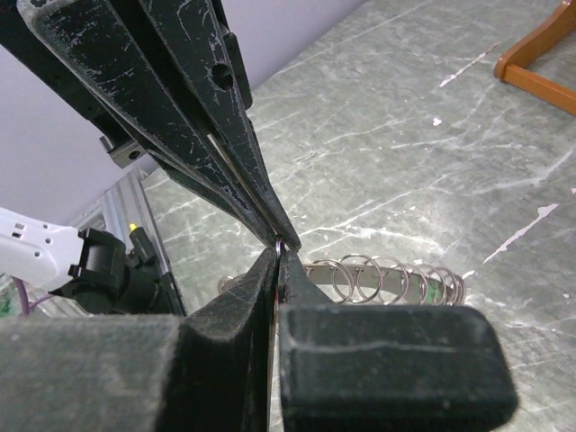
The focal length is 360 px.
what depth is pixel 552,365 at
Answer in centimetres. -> Roughly 31.1 cm from the viewpoint.
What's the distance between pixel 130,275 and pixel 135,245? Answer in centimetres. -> Looks like 10.8 cm.
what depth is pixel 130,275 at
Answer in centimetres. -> 47.8 cm from the camera.
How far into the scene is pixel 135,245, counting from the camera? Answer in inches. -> Looks like 22.6 in.
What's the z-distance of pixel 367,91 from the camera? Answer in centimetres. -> I'd say 56.2 cm.
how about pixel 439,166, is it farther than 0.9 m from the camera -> No.
